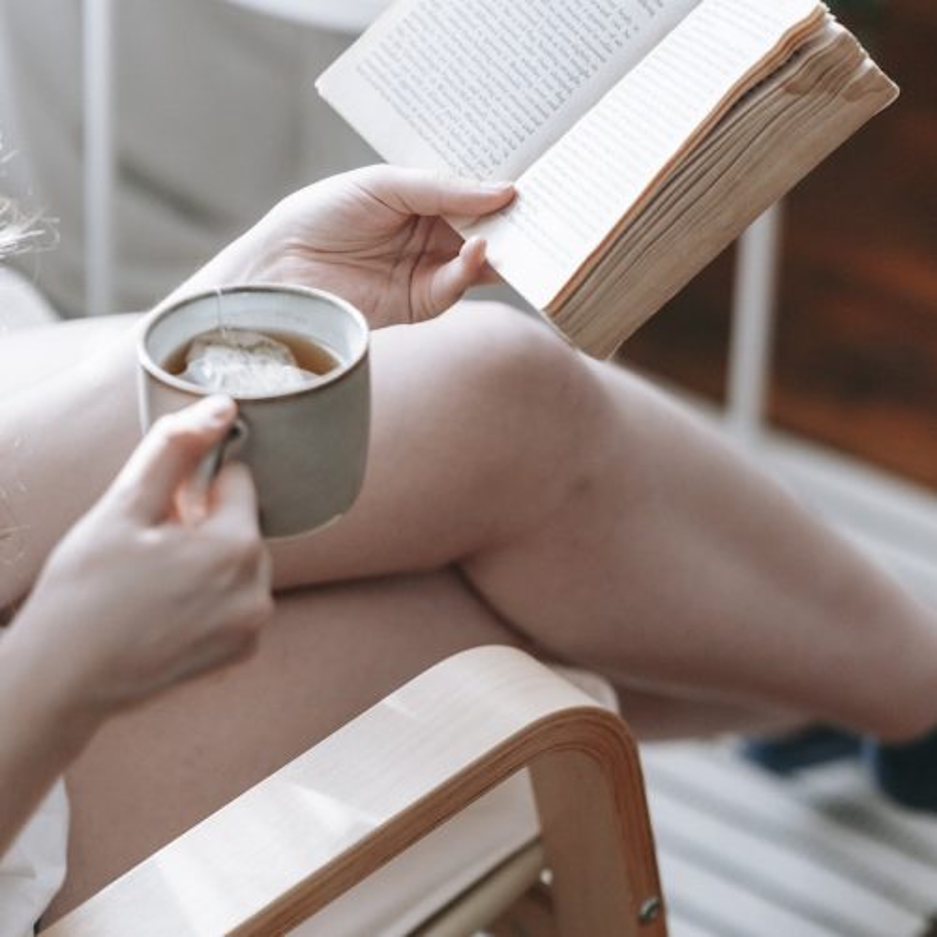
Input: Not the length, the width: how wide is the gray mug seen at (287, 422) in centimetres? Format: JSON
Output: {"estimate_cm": 8.8}
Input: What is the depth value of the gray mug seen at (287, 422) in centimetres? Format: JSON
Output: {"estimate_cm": 100.6}
